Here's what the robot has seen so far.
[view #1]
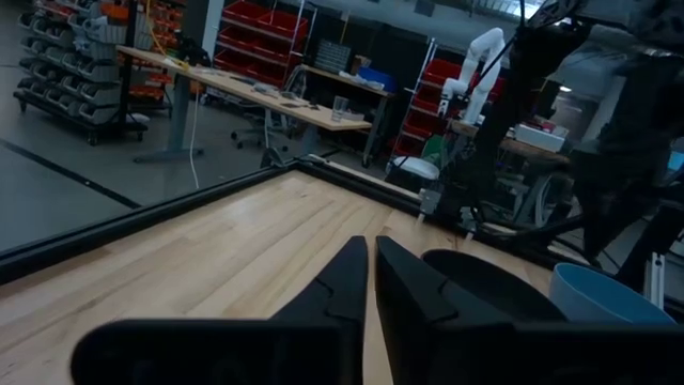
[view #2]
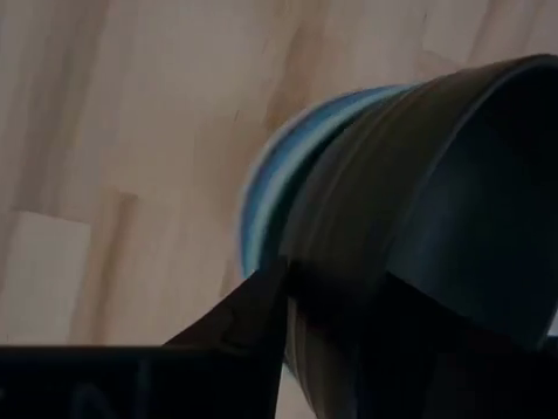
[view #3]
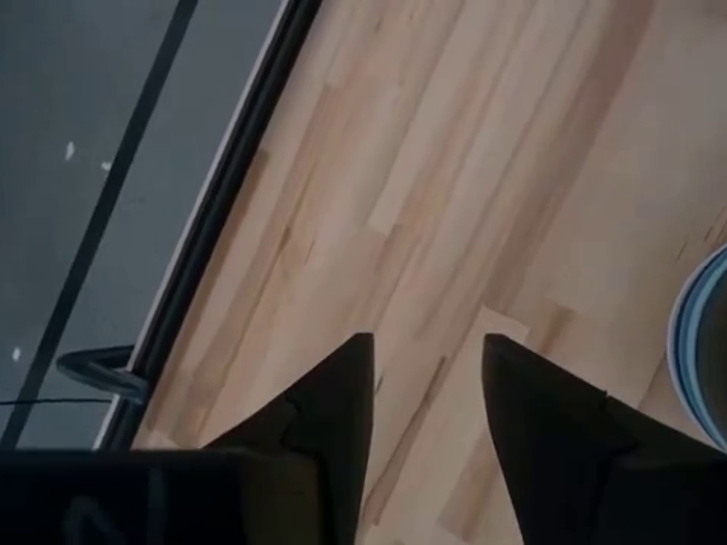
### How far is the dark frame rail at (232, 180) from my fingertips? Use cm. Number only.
40.1

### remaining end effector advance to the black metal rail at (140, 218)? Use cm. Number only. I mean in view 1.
28.9

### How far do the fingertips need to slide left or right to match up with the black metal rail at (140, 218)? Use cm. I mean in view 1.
26.1 left

